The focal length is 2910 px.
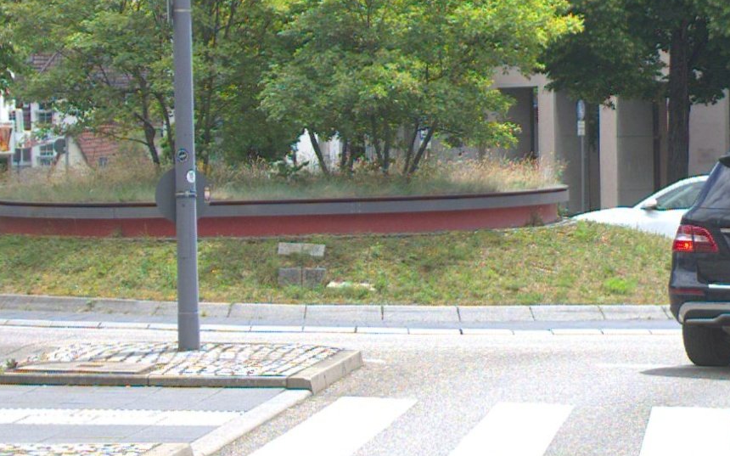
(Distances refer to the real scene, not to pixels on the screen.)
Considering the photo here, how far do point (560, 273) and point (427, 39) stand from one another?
335 cm

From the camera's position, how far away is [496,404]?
18852 millimetres

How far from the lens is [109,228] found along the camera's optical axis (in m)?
32.6

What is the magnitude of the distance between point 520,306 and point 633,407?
11.0 metres

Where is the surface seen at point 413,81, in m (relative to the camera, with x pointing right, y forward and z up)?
(0.53, 31.80, 1.58)

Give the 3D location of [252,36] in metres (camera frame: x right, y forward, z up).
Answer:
(-1.33, 34.31, 2.25)

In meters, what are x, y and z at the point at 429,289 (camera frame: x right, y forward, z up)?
(0.67, 30.23, -0.64)

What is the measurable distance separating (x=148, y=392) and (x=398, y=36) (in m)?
14.0

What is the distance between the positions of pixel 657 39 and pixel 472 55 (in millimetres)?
23008

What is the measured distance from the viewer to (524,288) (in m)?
30.7

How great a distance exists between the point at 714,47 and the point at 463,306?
2966cm

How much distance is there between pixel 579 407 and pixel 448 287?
11786 millimetres

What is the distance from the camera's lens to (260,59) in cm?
3457

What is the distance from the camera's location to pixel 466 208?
32227mm

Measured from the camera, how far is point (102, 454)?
558 inches

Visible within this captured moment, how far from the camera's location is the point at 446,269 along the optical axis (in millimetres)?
30992

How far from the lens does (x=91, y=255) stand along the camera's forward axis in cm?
3181

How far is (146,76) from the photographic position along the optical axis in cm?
3337
